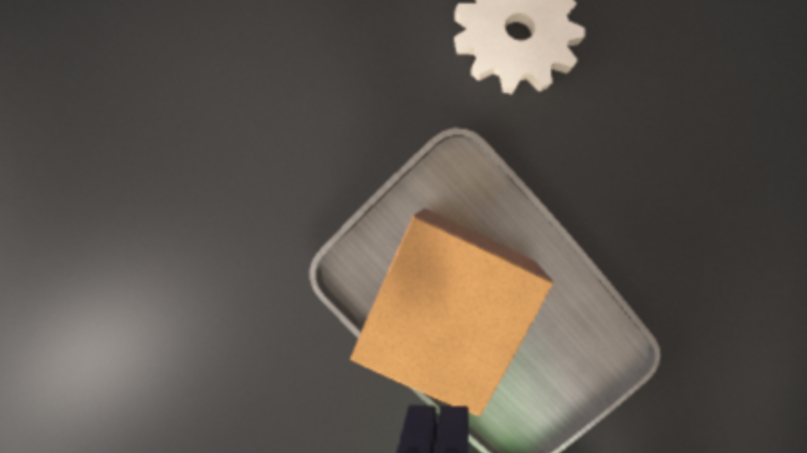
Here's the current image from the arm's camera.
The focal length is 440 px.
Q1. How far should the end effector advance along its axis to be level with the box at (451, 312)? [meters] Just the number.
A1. 0.028

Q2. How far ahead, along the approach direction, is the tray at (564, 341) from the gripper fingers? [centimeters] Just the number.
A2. 7.3

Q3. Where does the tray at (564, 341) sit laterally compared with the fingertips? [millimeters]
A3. right 57

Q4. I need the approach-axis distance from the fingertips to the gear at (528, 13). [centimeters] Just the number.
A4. 6.4

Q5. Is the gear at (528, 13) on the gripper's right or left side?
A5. right

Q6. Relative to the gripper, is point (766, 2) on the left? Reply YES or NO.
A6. NO.

